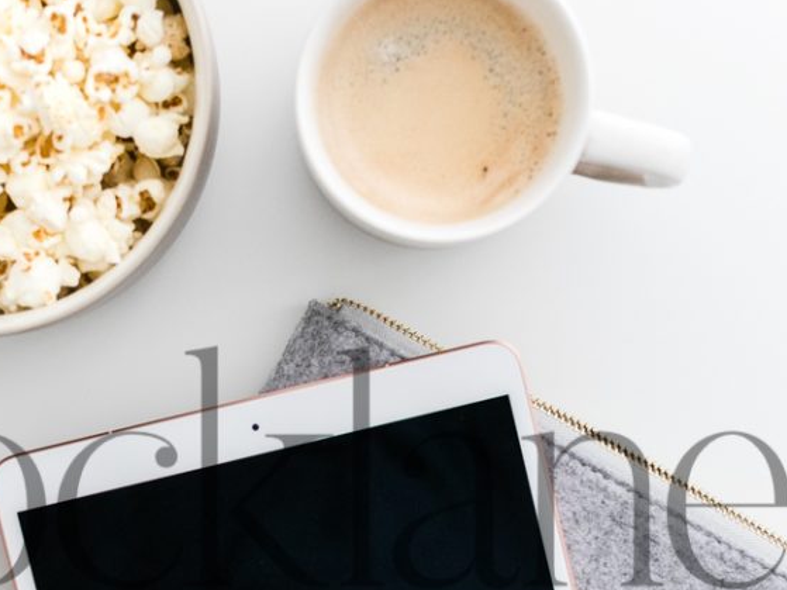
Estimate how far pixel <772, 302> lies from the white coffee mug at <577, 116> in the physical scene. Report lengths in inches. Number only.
4.8
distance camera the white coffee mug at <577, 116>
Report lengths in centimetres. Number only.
55.8
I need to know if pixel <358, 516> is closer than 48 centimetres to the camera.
no
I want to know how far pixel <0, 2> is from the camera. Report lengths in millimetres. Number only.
556
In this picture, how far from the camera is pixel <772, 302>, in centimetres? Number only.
63.5
